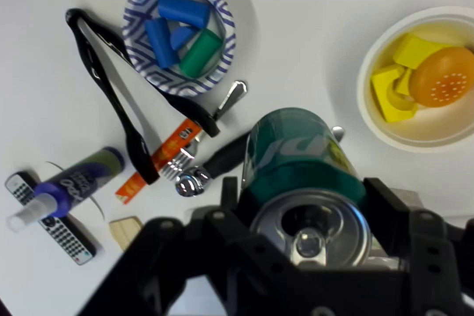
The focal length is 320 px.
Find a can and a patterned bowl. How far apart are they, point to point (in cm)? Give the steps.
Can: at (294, 144), depth ≈ 16.2 cm
Patterned bowl: at (226, 47), depth ≈ 39.6 cm
Offset in the image plane ≈ 13.6 cm
Depth offset = 39.6 - 16.2 = 23.4 cm
Total distance = √(offset in the image plane² + depth offset²) = √(13.6² + 23.4²) = 27.1 cm
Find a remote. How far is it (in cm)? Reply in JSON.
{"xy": [67, 238], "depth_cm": 60.4}
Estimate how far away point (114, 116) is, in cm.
51.6
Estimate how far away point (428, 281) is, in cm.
8.0
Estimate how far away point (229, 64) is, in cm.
40.7
